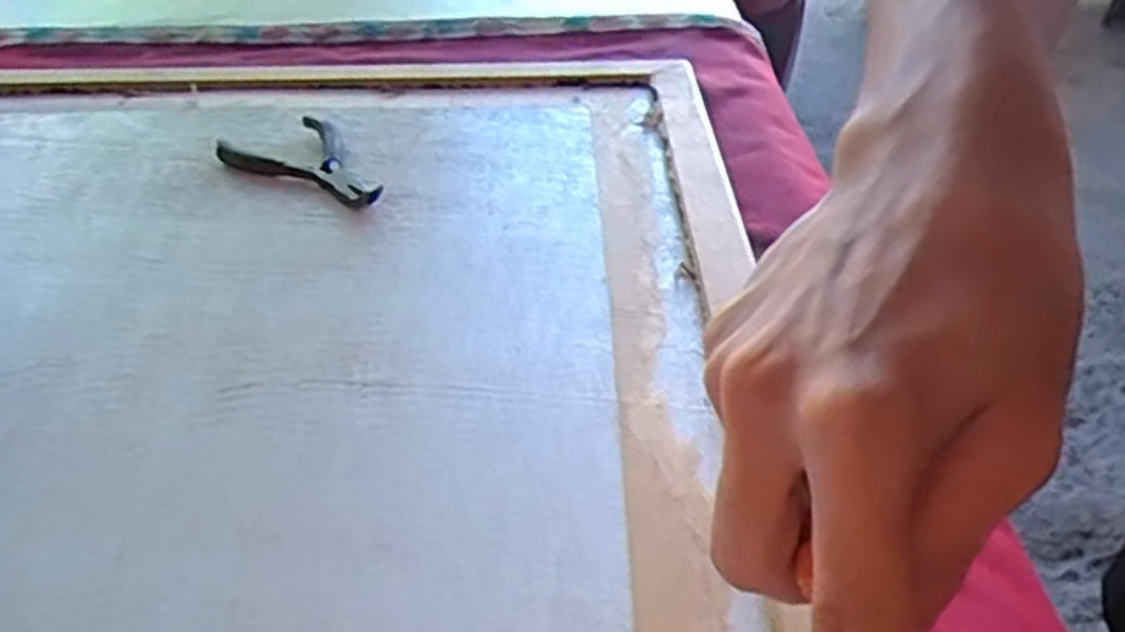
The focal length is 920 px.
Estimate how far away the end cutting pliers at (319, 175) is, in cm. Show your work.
Edges: (216, 139), (381, 194)
Actual size across the line of sight ≈ 8.7 cm
Size in the image = √((381 - 216)² + (194 - 139)²) = 174 px
Distance = focal length · actual size / size in the image = 920 · 8.7 / 174 = 46.0 cm
